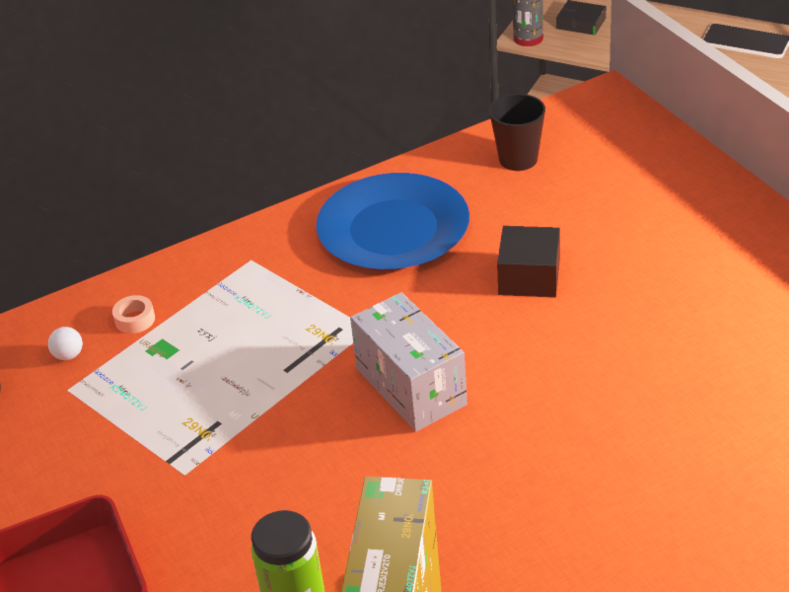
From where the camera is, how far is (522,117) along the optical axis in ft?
6.49

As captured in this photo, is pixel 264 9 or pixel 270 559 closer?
pixel 270 559

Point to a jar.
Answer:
[286, 554]

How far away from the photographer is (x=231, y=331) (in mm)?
1774

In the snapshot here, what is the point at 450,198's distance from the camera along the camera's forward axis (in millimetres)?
1913

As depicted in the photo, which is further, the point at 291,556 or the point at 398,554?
the point at 291,556

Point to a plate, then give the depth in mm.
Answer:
[393,220], 1904 mm

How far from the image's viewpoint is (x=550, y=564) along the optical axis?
1.48 meters

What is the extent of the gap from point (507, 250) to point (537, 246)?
37mm

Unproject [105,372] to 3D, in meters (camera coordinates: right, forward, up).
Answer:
(-0.343, 1.736, -0.091)

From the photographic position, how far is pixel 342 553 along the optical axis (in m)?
1.51

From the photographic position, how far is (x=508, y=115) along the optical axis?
197.6 centimetres

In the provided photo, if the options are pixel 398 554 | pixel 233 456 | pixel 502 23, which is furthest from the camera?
pixel 502 23

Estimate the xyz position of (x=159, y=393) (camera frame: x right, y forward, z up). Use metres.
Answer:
(-0.273, 1.703, -0.113)

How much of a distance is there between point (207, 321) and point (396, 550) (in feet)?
2.07

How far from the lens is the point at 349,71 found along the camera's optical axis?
12.107ft

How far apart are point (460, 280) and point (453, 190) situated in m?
0.16

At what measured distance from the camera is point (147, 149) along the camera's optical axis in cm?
350.2

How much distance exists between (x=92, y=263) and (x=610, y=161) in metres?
1.55
